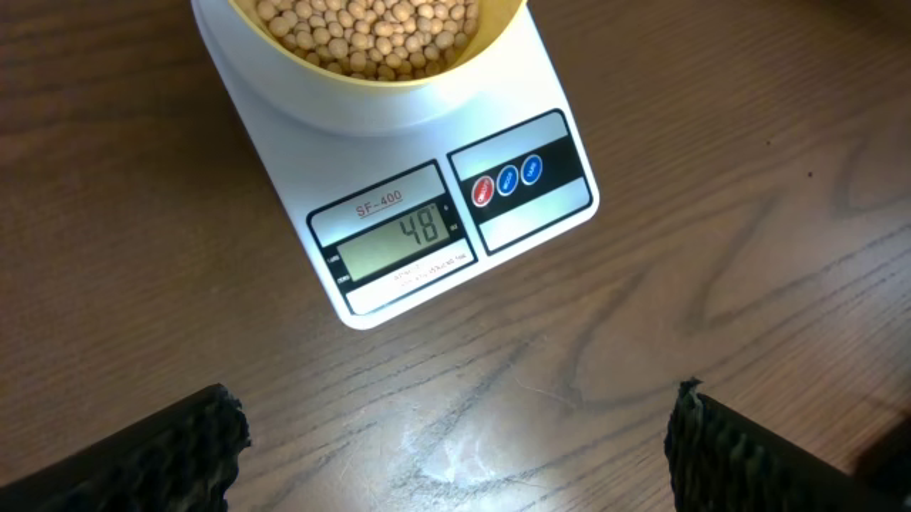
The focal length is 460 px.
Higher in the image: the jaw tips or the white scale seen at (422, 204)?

the white scale seen at (422, 204)

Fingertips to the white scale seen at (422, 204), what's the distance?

~14.3 cm

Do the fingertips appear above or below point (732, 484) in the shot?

above

